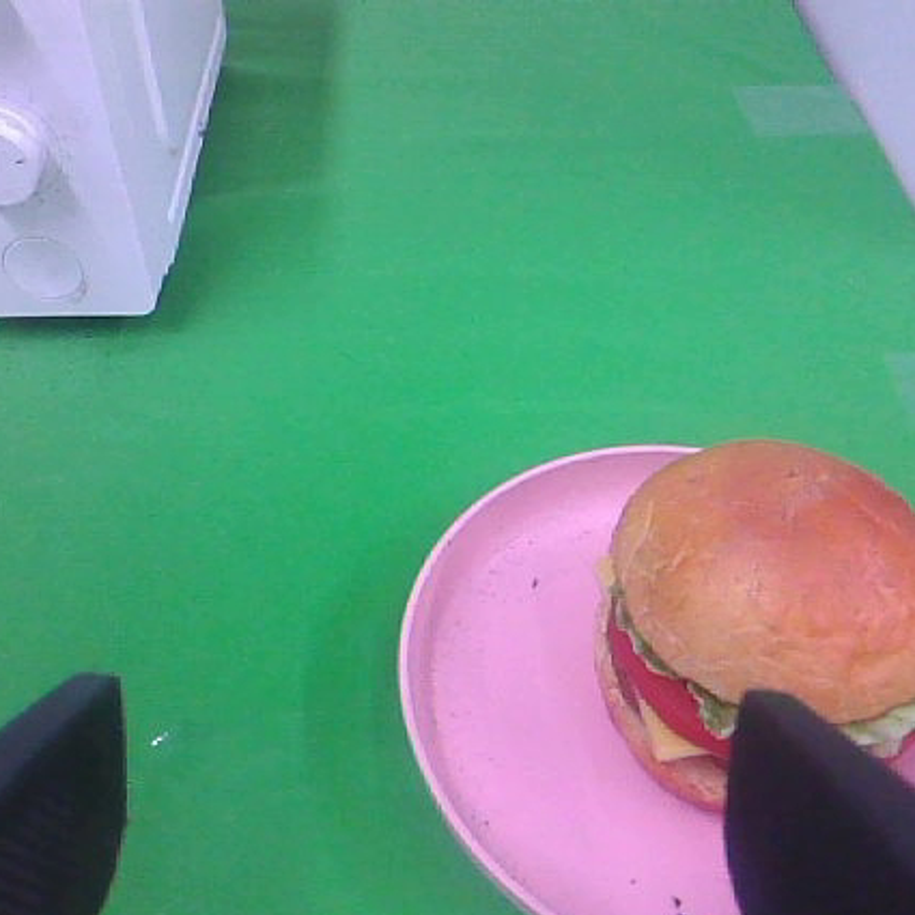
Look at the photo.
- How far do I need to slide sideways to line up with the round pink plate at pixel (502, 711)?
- Right: 2.8 centimeters
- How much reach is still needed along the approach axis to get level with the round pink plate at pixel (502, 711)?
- 23.5 centimeters
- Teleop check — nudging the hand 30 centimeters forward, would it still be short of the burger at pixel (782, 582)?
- No
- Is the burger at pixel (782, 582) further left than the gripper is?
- No
